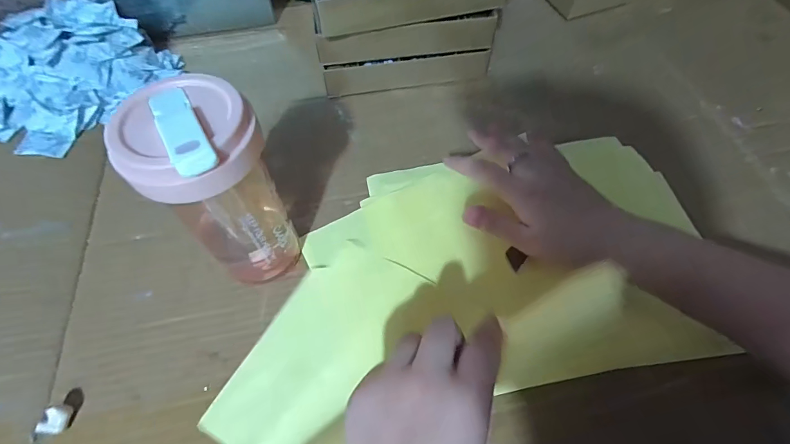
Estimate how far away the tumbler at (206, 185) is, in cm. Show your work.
Endpoints: (126, 97), (293, 265)
True size ≈ 18.1 cm
Size in the image = √((293 − 126)² + (265 − 97)²) = 237 px
Focal length ≈ 380 px
Depth = focal length × true size / size in the image = 380 × 18.1 / 237 = 29.0 cm
